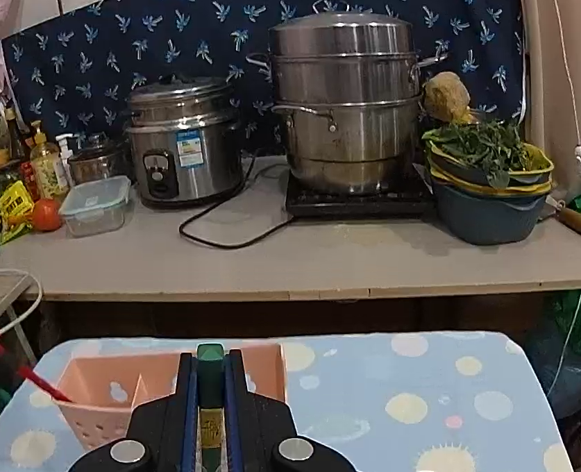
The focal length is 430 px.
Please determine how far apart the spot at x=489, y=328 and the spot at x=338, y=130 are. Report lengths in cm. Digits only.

47.0

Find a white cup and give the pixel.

no white cup visible

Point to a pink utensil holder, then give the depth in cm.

x=98, y=392, 34.6 cm

